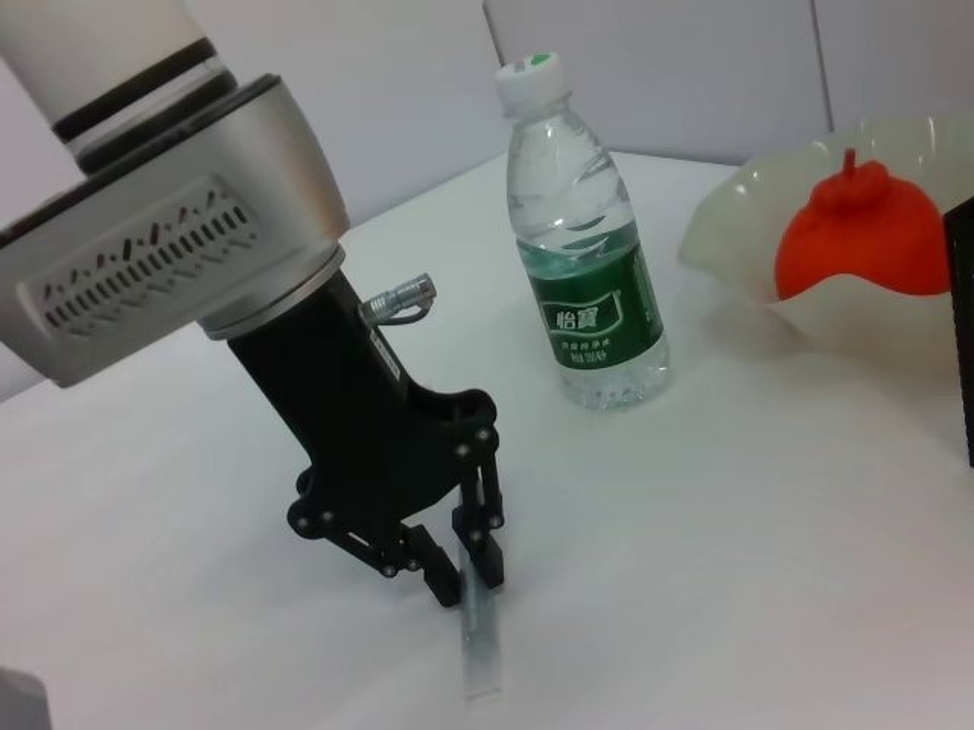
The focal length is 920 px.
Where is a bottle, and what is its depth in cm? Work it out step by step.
Pixel: (586, 259)
Edges: (526, 59), (626, 407)
Apparent size = √((626 − 526)² + (407 − 59)²) = 362 px
Real size ≈ 17.8 cm
Depth = focal length × real size / apparent size = 920 × 17.8 / 362 = 45.2 cm
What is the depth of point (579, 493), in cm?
43.2
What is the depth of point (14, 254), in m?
0.257
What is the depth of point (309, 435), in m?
0.324
